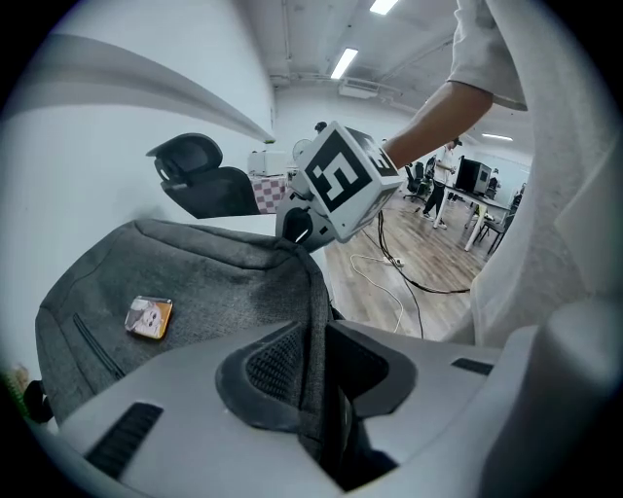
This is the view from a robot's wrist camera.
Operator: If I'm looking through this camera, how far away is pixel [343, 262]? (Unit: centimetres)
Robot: 144.3
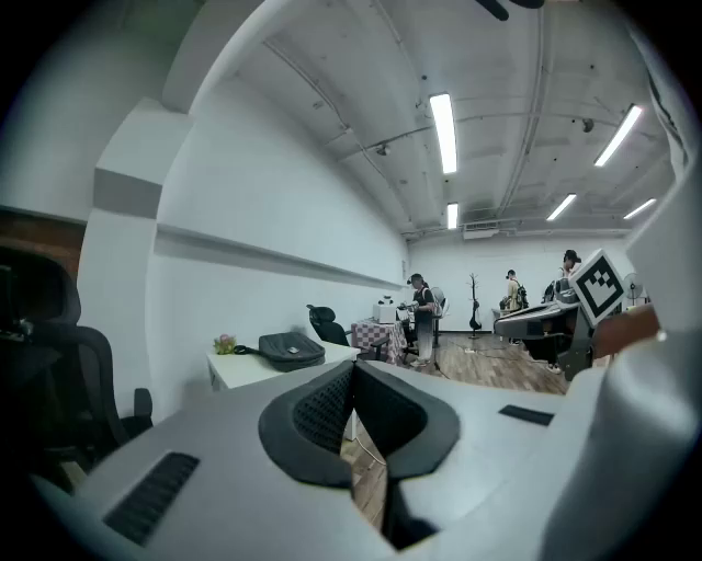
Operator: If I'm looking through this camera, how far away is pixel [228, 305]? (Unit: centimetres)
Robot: 105.6
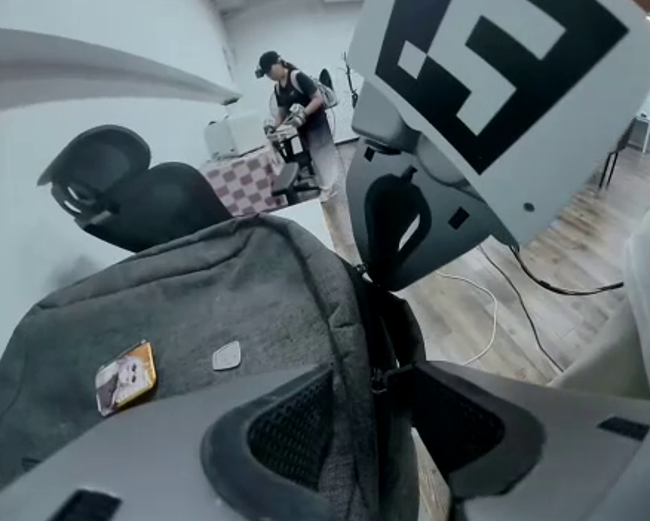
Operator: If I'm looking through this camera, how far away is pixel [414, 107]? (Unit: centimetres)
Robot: 5.7
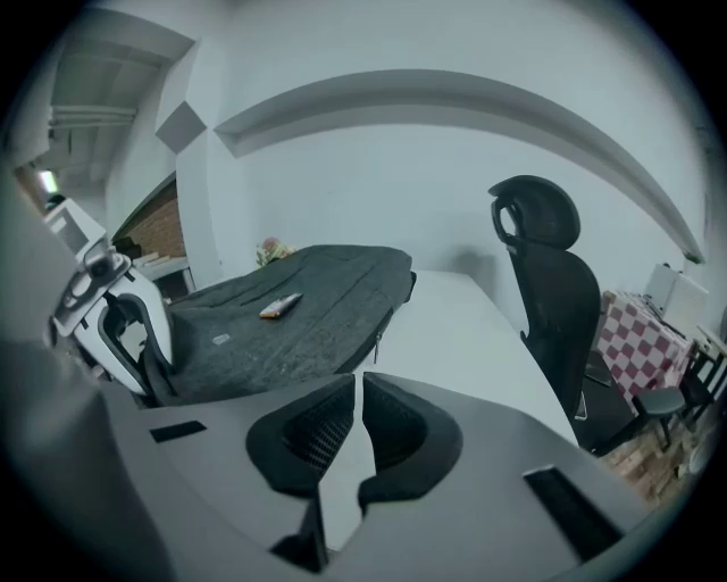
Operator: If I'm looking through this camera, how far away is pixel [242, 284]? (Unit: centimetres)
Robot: 30.5
